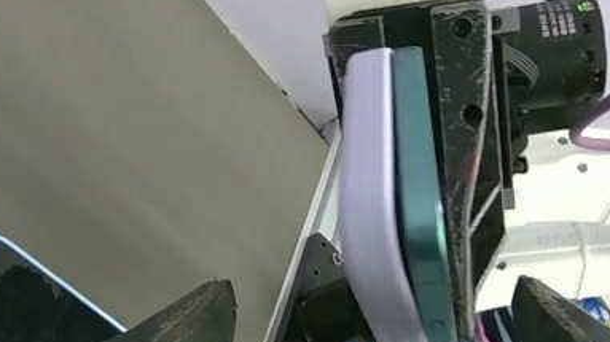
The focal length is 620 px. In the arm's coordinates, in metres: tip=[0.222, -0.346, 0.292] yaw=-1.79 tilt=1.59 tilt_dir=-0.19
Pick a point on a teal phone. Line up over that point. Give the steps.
Teal phone: pixel (434, 248)
Going straight down, the gripper lands at: (370, 294)
Error right in the image ≈ -0.011 m, after correcting for the viewing angle (in raw pixels, the point is right of the landing spot)
Error up in the image ≈ -0.006 m, after correcting for the viewing angle (in raw pixels, the point is above the landing spot)
Image right, in the arm's axes = (cos(yaw), sin(yaw)) = (cos(-1.79), sin(-1.79)) = (-0.217, -0.976)
Image up, in the arm's axes = (-sin(yaw), cos(yaw)) = (0.976, -0.217)
Move = error right × image right + error up × image up = -0.011 × (-0.217, -0.976) + (-0.006) × (0.976, -0.217) = (-0.003, 0.012) m
Target = tip + move = (0.222, -0.346) + (-0.003, 0.012) = (0.219, -0.334) m
Length of the move = √((-0.003)² + 0.012²) = 0.012 m
Already lined up (within 0.02 m)? 0.012 < 0.02, so yes
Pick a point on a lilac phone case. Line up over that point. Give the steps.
Lilac phone case: pixel (384, 261)
Going straight down, the gripper lands at: (370, 294)
Error right in the image ≈ -0.016 m, after correcting for the viewing angle (in raw pixels, the point is right of the landing spot)
Error up in the image ≈ -0.009 m, after correcting for the viewing angle (in raw pixels, the point is above the landing spot)
Image right, in the arm's axes = (cos(yaw), sin(yaw)) = (cos(-1.79), sin(-1.79)) = (-0.217, -0.976)
Image up, in the arm's axes = (-sin(yaw), cos(yaw)) = (0.976, -0.217)
Move = error right × image right + error up × image up = -0.016 × (-0.217, -0.976) + (-0.009) × (0.976, -0.217) = (-0.005, 0.018) m
Target = tip + move = (0.222, -0.346) + (-0.005, 0.018) = (0.217, -0.328) m
Length of the move = √((-0.005)² + 0.018²) = 0.019 m
Already lined up (within 0.02 m)? 0.019 < 0.02, so yes
